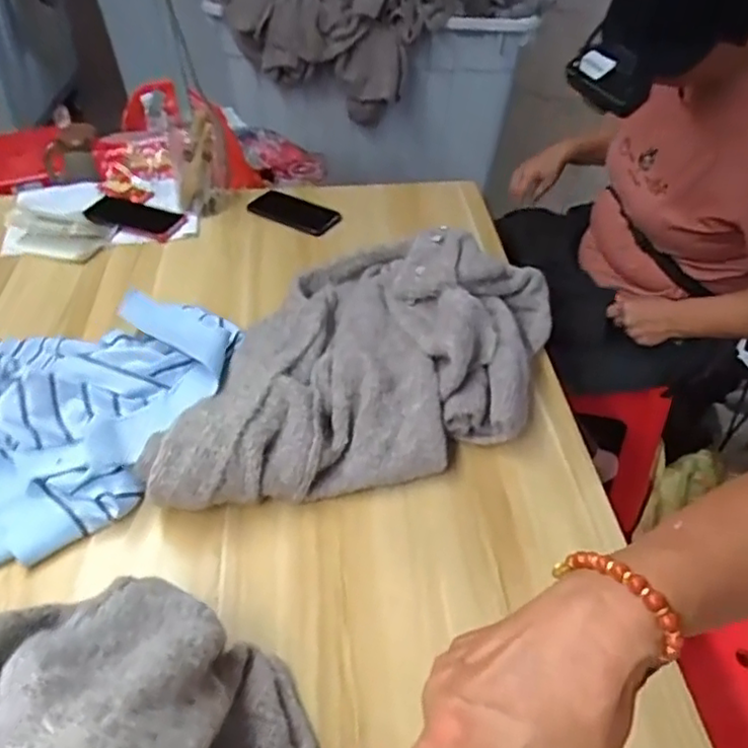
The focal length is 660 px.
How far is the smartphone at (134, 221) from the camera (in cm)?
113.0
